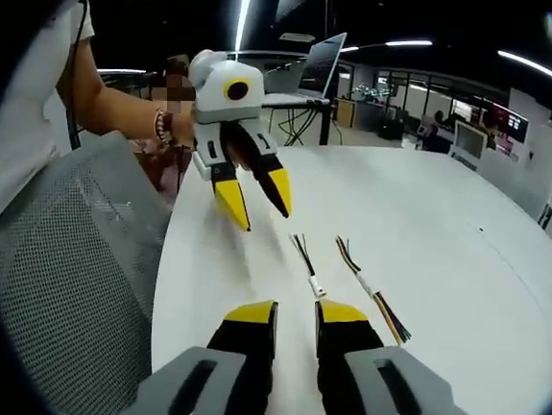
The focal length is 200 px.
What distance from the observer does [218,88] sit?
173 millimetres

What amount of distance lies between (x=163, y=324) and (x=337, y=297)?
18.9 cm

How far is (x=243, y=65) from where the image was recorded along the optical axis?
17.3 centimetres

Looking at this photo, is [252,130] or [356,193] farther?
[356,193]

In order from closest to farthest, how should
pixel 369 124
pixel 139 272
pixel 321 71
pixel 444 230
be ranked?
pixel 139 272, pixel 444 230, pixel 321 71, pixel 369 124

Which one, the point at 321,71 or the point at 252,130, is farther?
the point at 321,71

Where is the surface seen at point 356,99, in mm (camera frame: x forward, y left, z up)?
(4671, -2137, 2983)

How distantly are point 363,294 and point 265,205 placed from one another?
211 millimetres

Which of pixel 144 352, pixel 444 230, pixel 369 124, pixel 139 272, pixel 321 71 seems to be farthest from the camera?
pixel 369 124

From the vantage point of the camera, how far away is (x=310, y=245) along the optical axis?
0.864 feet

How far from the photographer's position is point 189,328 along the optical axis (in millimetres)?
162

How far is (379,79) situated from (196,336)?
257.78 inches

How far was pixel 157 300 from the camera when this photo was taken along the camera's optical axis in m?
0.18

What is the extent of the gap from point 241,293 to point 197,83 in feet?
0.75

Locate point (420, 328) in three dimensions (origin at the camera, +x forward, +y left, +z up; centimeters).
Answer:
(14.8, -15.3, -13.0)

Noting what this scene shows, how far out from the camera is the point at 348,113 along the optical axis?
4.45 metres

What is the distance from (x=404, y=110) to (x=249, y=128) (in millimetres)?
5714

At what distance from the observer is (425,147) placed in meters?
3.47

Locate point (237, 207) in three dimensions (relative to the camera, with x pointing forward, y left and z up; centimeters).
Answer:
(17.8, 3.4, 0.0)

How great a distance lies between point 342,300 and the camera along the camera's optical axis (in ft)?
0.63

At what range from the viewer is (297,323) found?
0.567 feet

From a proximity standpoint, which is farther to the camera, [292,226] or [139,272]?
[292,226]

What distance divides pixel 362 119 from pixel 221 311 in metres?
5.25
